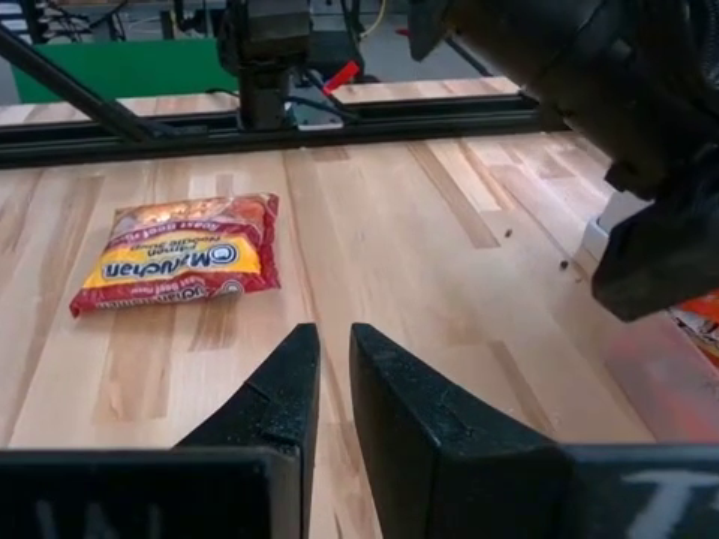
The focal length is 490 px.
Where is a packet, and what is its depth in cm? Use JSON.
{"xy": [187, 252], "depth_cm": 35.0}
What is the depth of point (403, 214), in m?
0.44
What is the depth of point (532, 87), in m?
0.20
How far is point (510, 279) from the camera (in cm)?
37.0
